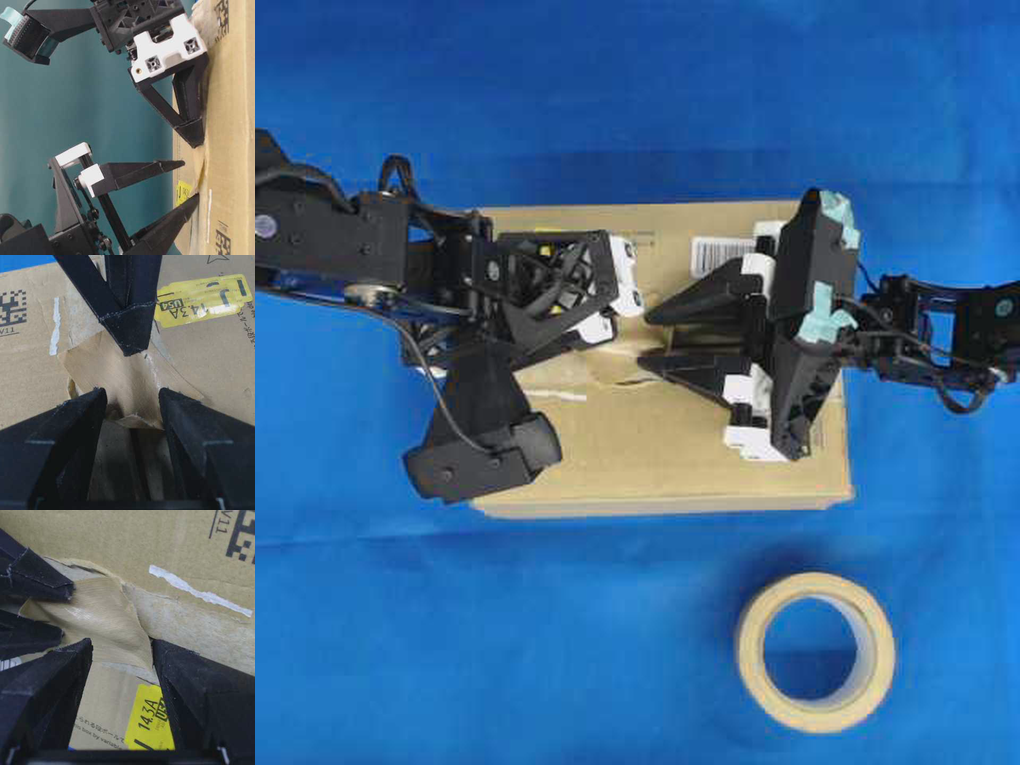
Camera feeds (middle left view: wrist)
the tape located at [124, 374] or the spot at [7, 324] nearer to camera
the tape located at [124, 374]

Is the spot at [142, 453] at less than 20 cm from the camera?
yes

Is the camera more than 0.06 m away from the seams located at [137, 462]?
yes

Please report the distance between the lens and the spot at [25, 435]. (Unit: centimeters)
8.7 cm

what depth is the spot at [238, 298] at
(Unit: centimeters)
20.0 cm

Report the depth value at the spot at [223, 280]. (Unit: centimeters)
20.9 cm

